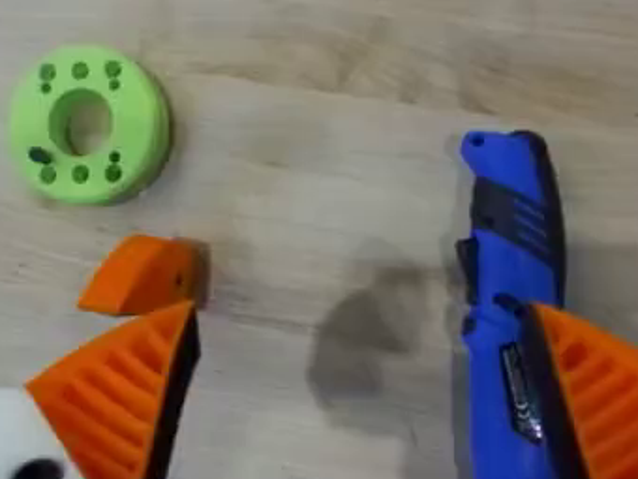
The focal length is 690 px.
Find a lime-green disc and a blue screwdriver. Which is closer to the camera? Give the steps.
Lime-green disc: pixel (83, 72), depth ≈ 38.3 cm
Blue screwdriver: pixel (513, 248), depth ≈ 33.9 cm
Comparison: 33.9 < 38.3
Answer: blue screwdriver
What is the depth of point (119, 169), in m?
0.378
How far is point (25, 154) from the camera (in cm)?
38.1
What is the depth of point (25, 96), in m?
0.382
